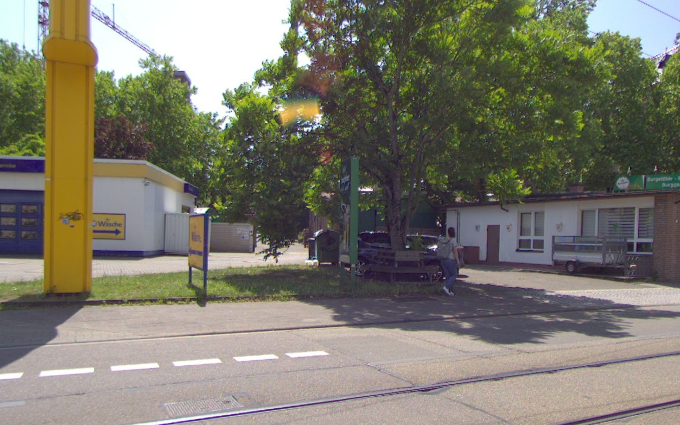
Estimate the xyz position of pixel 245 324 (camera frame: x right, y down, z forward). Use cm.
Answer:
(-157, 178, 871)

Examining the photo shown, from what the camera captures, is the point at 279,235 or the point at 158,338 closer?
the point at 158,338

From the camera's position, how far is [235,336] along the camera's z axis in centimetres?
760

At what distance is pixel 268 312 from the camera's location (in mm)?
9834

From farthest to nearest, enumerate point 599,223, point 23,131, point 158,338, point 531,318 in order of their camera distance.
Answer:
point 23,131 > point 599,223 > point 531,318 > point 158,338

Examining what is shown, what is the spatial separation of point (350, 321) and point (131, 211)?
1932cm

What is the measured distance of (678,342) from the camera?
810 centimetres

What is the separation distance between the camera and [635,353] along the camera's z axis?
7.17 metres

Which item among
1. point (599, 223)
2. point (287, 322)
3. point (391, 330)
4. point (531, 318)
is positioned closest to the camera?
point (391, 330)

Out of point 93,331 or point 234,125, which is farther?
point 234,125

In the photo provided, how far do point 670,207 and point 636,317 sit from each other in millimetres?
12657

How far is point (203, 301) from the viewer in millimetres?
10719

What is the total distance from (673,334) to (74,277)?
10997 mm

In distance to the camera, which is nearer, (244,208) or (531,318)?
(531,318)

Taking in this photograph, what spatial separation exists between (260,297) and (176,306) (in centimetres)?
198

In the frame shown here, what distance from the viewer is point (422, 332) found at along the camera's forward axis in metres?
8.28

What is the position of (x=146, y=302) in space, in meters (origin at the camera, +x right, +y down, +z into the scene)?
(-3.78, 1.70, 10.31)

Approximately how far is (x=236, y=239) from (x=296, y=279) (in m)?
26.0

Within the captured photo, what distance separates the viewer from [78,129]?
10.7 m

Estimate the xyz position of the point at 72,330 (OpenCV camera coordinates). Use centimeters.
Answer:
(-399, 169, 781)

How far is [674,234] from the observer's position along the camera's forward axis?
21203mm

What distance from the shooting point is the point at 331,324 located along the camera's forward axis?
29.2ft

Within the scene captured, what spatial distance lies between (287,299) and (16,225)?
2031 centimetres
